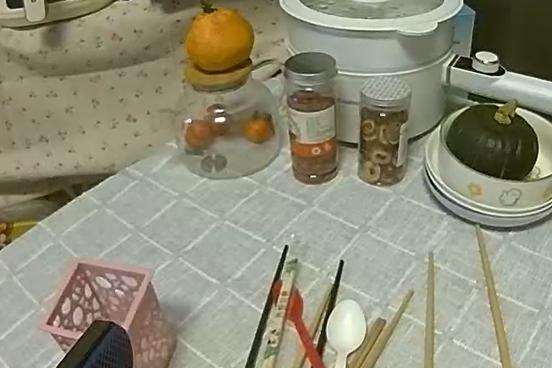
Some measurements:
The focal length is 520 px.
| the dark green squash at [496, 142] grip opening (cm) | 10.0 |
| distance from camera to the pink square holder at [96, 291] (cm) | 40.8 |
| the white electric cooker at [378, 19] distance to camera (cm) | 56.9 |
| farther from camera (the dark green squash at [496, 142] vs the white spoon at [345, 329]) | dark green squash |
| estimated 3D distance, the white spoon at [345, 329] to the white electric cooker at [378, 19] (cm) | 33.4 |
